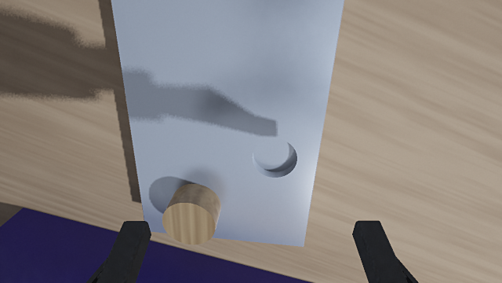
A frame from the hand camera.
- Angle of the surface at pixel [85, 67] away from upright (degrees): 90
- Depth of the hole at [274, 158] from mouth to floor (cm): 0.6
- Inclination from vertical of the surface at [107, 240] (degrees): 0
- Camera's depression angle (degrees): 63
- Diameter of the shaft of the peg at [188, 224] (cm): 3.2
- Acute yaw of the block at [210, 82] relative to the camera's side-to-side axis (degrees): 88
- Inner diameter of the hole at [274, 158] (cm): 2.6
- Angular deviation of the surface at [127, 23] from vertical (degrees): 90
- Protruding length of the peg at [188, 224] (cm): 1.9
